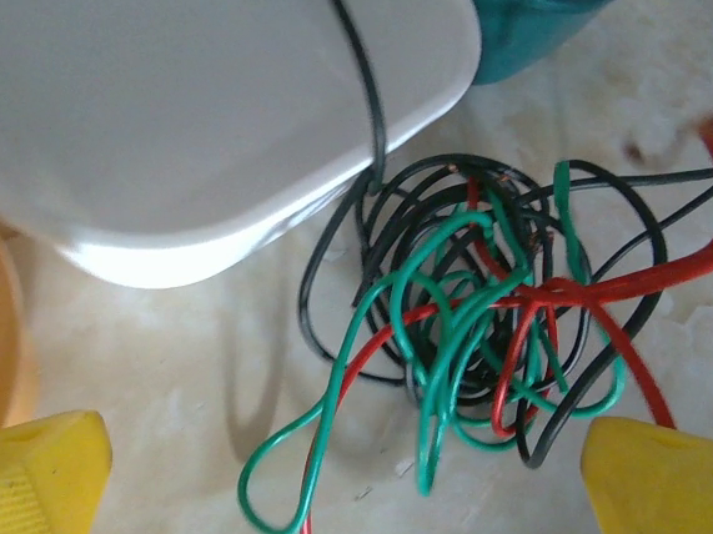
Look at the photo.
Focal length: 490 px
<question>Hey, which is nearer the camera, the spot at pixel 250,524 or the spot at pixel 16,493?</question>
<answer>the spot at pixel 16,493</answer>
<question>Hey, which is nearer the camera, the spot at pixel 586,84 or the spot at pixel 586,398?</question>
<answer>the spot at pixel 586,398</answer>
<question>Hey, which is nearer the camera, the spot at pixel 357,117 or the spot at pixel 262,512?</question>
<answer>the spot at pixel 262,512</answer>
<question>How far from the camera would you say the spot at pixel 322,232 is?</question>
<answer>19.1 cm</answer>
